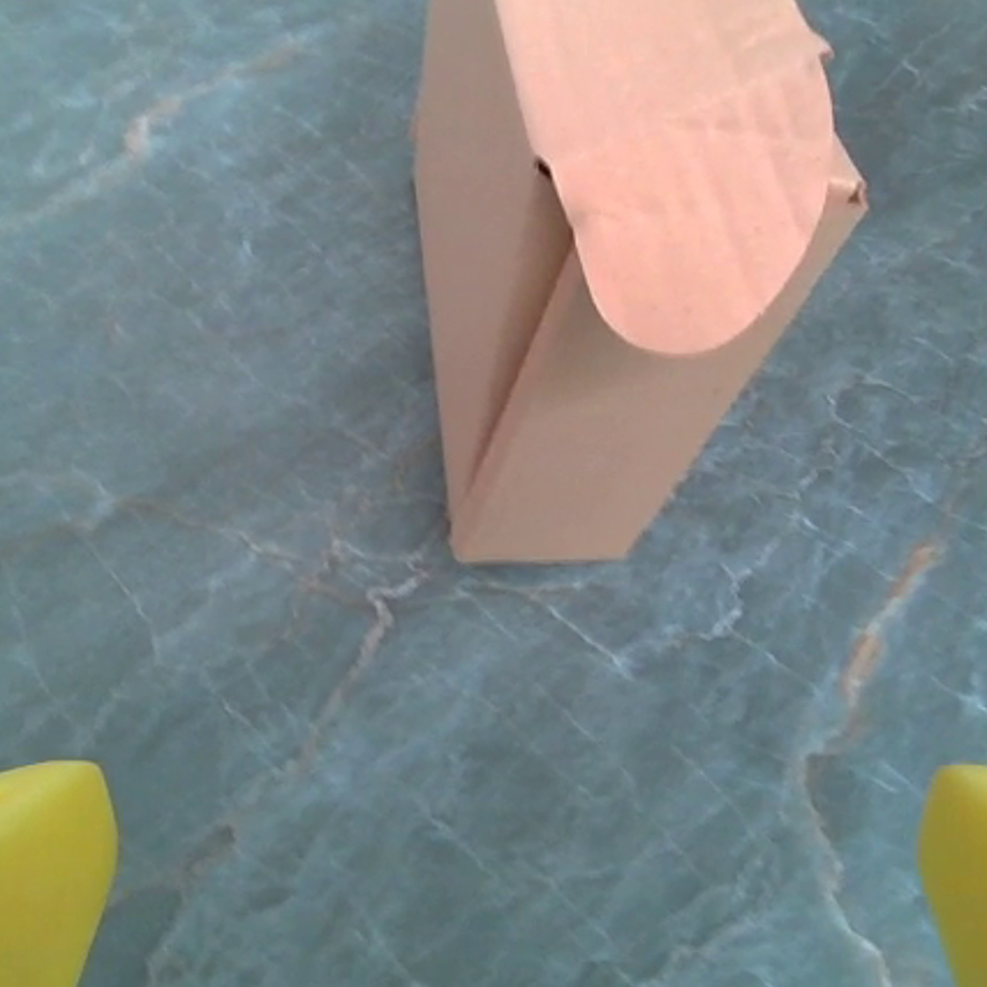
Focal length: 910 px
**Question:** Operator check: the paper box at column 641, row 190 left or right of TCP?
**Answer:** right

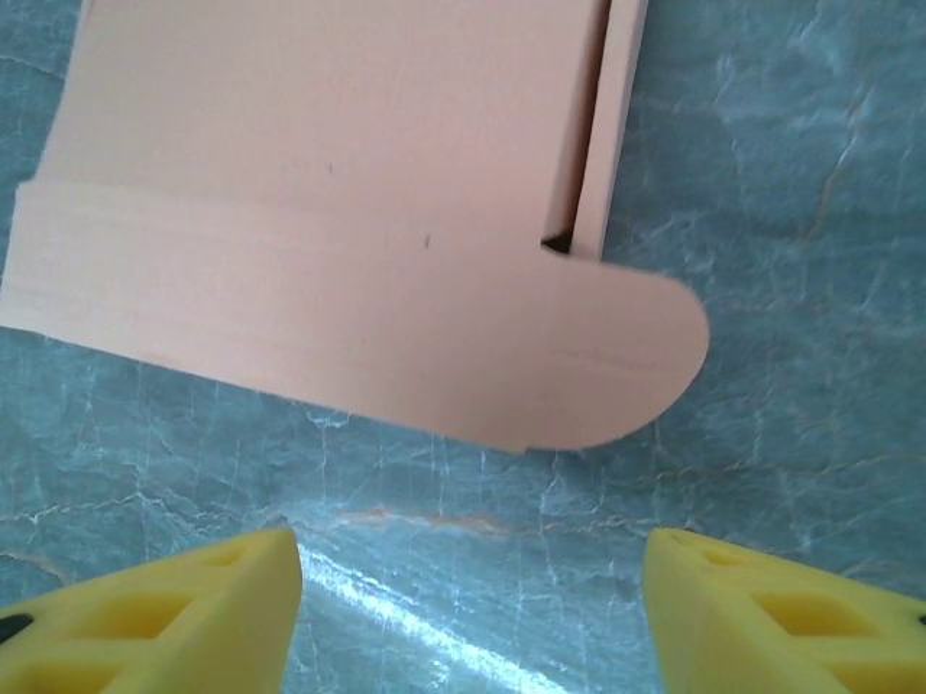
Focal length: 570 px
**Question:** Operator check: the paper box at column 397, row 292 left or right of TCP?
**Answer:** left

